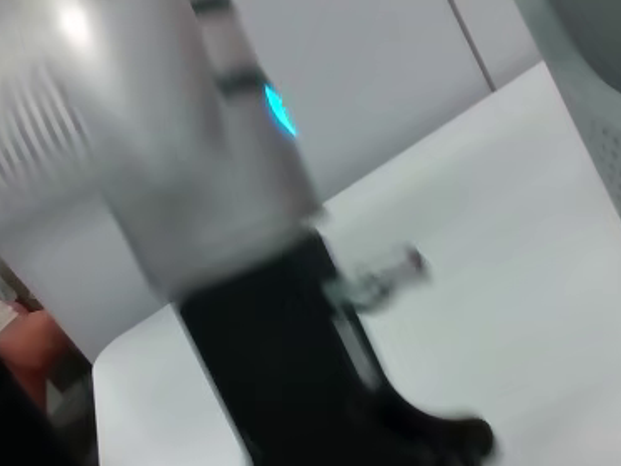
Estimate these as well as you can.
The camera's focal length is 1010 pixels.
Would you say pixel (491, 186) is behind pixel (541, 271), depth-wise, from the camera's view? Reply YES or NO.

YES

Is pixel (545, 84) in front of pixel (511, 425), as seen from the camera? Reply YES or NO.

NO

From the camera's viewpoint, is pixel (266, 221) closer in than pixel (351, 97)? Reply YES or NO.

YES

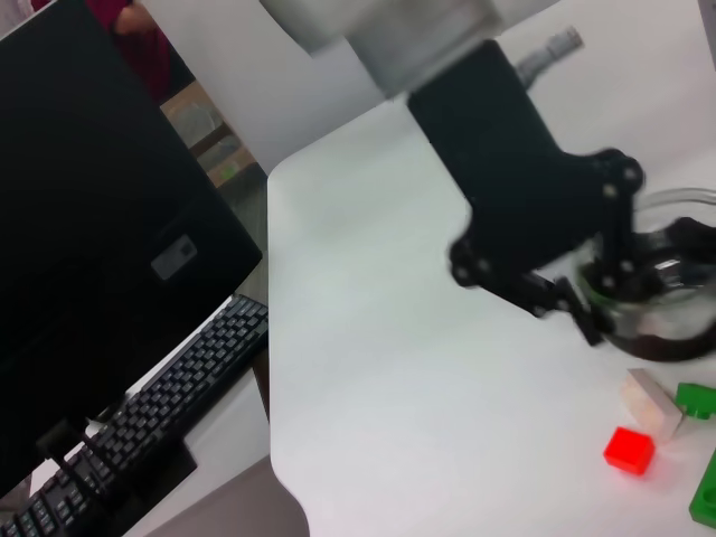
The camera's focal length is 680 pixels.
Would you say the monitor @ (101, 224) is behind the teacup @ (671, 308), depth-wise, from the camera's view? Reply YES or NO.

YES

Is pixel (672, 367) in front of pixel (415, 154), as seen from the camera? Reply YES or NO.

YES

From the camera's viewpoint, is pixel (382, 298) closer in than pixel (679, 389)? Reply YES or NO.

NO

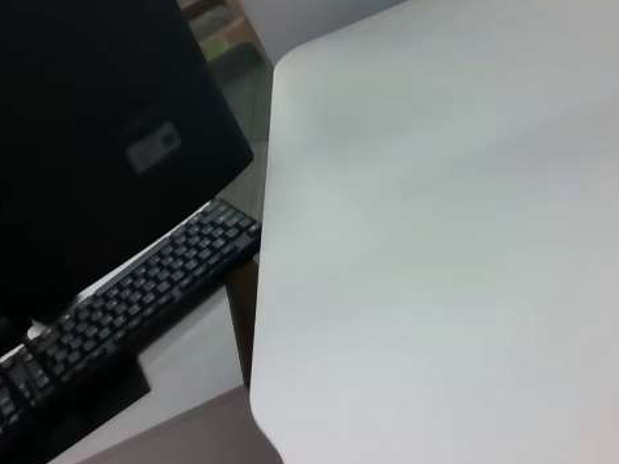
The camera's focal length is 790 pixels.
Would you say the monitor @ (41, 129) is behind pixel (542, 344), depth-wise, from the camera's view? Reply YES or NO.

YES

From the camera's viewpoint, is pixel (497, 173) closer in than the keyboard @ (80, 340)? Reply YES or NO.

YES

